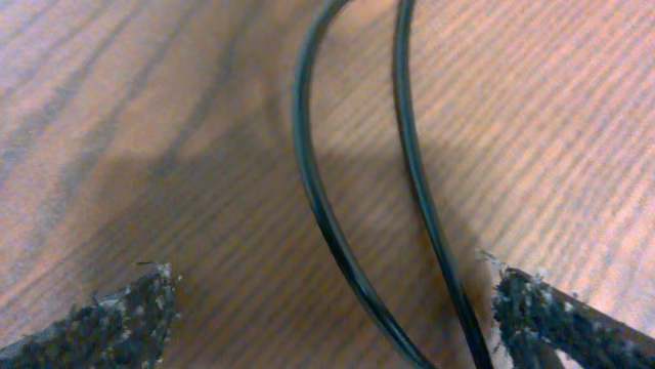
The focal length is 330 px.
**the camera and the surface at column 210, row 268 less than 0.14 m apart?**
Yes

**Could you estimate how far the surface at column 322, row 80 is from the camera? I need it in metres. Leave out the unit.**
0.116

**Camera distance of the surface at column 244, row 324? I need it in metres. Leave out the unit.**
0.099

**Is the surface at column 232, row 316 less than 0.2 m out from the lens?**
Yes

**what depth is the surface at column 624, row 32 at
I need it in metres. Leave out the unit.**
0.124

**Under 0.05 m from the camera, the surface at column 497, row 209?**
No

